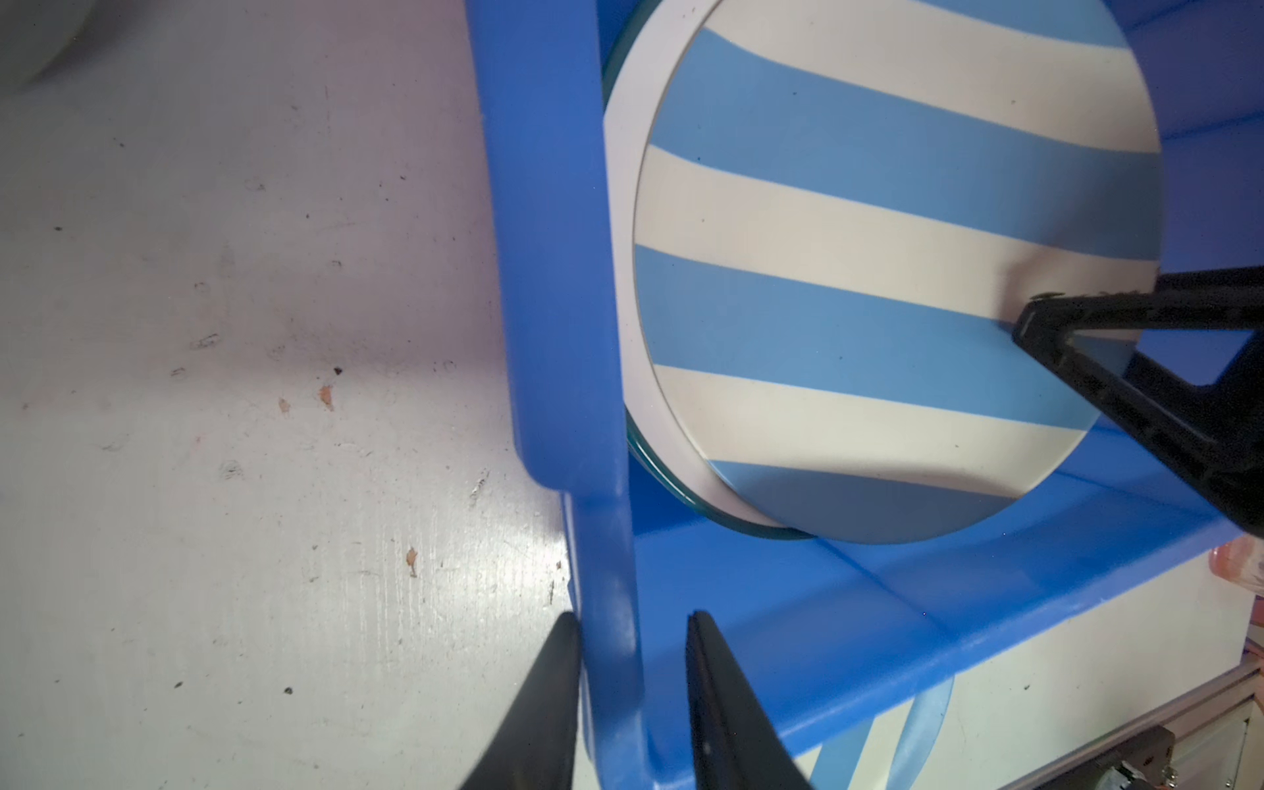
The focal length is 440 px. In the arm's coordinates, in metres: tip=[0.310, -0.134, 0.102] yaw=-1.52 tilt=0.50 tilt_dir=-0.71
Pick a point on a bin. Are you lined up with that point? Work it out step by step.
Bin: at (849, 623)
Spot straight below the gripper: (630, 644)
Gap right in the image ≈ 0.077 m
Gap up in the image ≈ -0.022 m (measured in the arm's xy plane; from this camera angle, the point appears above the landing spot)
Image right, in the arm's axes = (cos(yaw), sin(yaw)) = (cos(-1.52), sin(-1.52)) = (0.051, -0.999)
Image up, in the arm's axes = (-sin(yaw), cos(yaw)) = (0.999, 0.051)
Move = gap right * image right + gap up * image up = 0.077 * (0.051, -0.999) + (-0.022) * (0.999, 0.051) = (-0.018, -0.078) m
Goal = tip + move = (0.310, -0.134) + (-0.018, -0.078) = (0.292, -0.212) m
Length of the move = sqrt((-0.018)^2 + (-0.078)^2) = 0.080 m
Lined up (within 0.02 m)? 0.080 >= 0.02, so no
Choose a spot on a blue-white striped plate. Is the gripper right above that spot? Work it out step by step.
Blue-white striped plate: at (879, 168)
Spot straight below the gripper: (630, 644)
Gap right in the image ≈ 0.103 m
Gap up in the image ≈ 0.113 m
Image right, in the arm's axes = (cos(yaw), sin(yaw)) = (cos(-1.52), sin(-1.52)) = (0.051, -0.999)
Image up, in the arm's axes = (-sin(yaw), cos(yaw)) = (0.999, 0.051)
Move = gap right * image right + gap up * image up = 0.103 * (0.051, -0.999) + 0.113 * (0.999, 0.051) = (0.118, -0.097) m
Goal = tip + move = (0.310, -0.134) + (0.118, -0.097) = (0.428, -0.231) m
Length of the move = sqrt(0.118^2 + (-0.097)^2) = 0.153 m
Lined up (within 0.02 m)? 0.153 >= 0.02, so no
